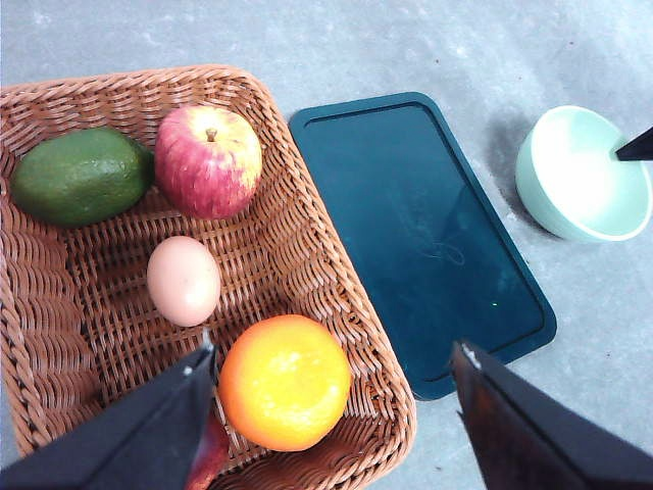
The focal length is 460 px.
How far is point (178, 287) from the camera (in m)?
0.28
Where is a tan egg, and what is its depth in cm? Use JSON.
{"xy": [185, 281], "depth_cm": 28.5}
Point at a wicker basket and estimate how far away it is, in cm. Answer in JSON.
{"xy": [61, 102], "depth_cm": 30.2}
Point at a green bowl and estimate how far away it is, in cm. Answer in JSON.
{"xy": [576, 174], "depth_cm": 50.1}
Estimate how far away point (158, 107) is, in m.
0.34
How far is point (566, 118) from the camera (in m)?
0.49
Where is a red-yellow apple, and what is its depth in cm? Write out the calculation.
Position in the image: (206, 162)
Opposite edges: (208, 107), (208, 218)
Size in pixels = 218 - 107 = 111 px
Actual size ≈ 7.5 cm
Distance from the camera = focal length * actual size / size in pixels = 460 * 7.5 / 111 = 31.1 cm
